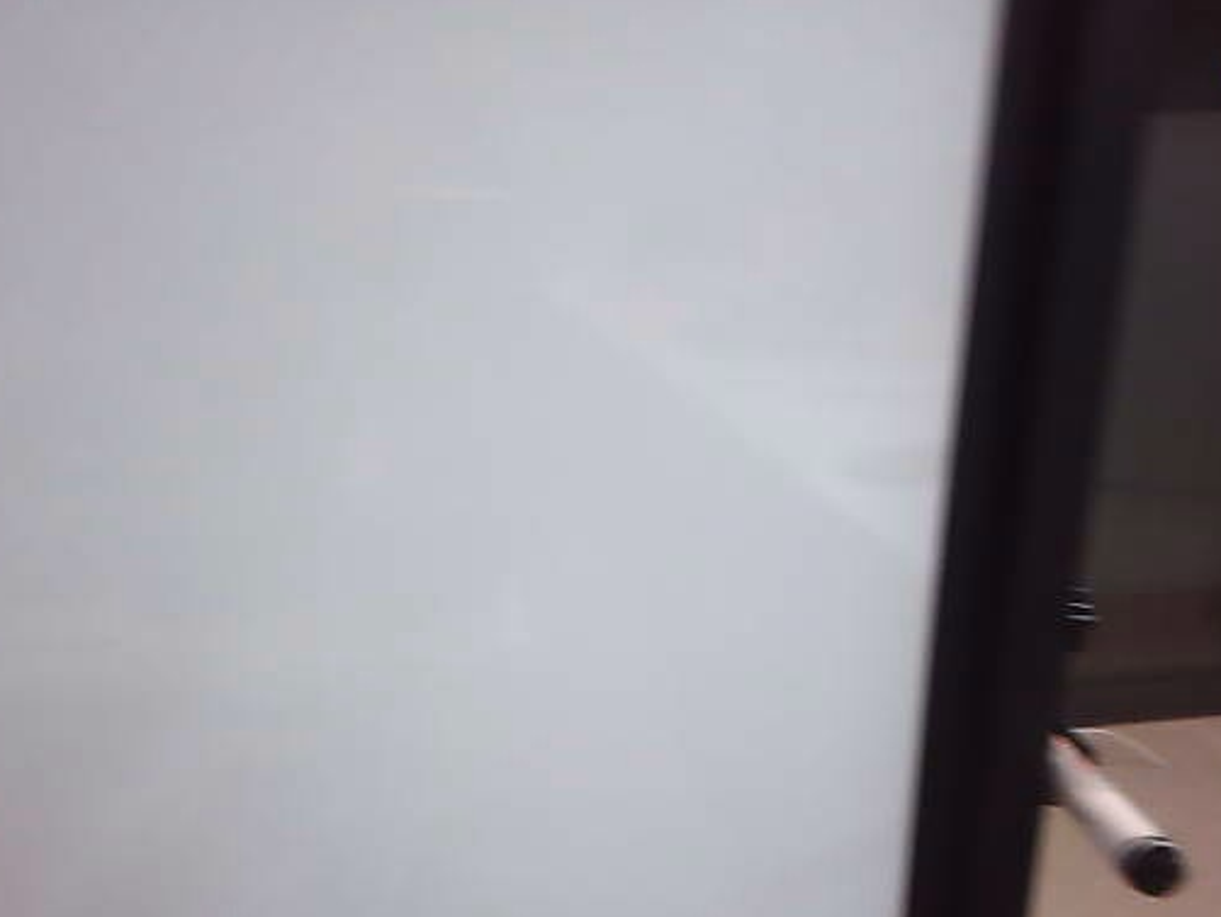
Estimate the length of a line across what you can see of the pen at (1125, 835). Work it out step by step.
Physical size ≈ 6.0 cm
Edges: (1049, 751), (1177, 892)
Size in pixels = √((1177 - 1049)² + (892 - 751)²) = 190 px
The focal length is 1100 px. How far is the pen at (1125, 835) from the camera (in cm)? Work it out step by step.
Depth = focal length × physical size / size in pixels = 1100 × 6.0 / 190 = 34.7 cm
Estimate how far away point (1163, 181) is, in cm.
215.2
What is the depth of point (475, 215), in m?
0.290
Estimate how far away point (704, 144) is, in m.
0.290
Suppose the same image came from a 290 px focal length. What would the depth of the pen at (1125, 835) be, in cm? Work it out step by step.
Depth = focal length × physical size / size in pixels = 290 × 6.0 / 190 = 9.2 cm
